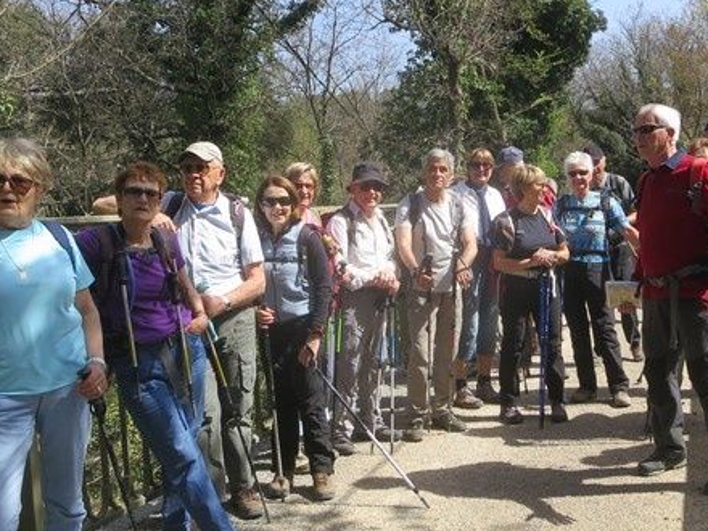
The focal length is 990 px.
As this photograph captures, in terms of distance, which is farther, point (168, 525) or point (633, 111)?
point (633, 111)

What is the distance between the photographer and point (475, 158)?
28.1ft

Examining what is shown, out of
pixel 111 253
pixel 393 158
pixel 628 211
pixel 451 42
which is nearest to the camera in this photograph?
pixel 111 253

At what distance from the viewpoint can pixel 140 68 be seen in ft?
75.1

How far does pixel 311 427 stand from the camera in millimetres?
5446

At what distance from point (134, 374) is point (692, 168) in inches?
114

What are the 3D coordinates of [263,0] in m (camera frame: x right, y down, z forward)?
(-2.23, -6.55, 24.57)

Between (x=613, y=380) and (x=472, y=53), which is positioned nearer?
(x=613, y=380)

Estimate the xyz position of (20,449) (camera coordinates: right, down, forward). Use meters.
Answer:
(-1.15, 0.63, 3.54)

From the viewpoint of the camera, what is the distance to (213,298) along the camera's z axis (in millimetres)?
4808

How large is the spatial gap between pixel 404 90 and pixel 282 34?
5452 millimetres

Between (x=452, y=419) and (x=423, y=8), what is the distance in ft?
43.2

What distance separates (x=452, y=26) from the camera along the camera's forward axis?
720 inches

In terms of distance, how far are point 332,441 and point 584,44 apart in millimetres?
25129

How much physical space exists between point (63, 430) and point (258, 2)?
21906mm

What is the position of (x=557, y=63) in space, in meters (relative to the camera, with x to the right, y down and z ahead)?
(5.96, -5.92, 28.44)

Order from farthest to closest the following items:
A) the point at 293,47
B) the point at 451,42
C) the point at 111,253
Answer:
1. the point at 293,47
2. the point at 451,42
3. the point at 111,253

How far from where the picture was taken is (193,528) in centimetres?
469

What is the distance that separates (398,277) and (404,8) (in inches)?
527

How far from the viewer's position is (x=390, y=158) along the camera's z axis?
23582 millimetres

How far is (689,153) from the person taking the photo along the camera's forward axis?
5977 mm

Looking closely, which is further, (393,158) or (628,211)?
(393,158)

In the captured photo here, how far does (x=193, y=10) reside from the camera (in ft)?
76.6
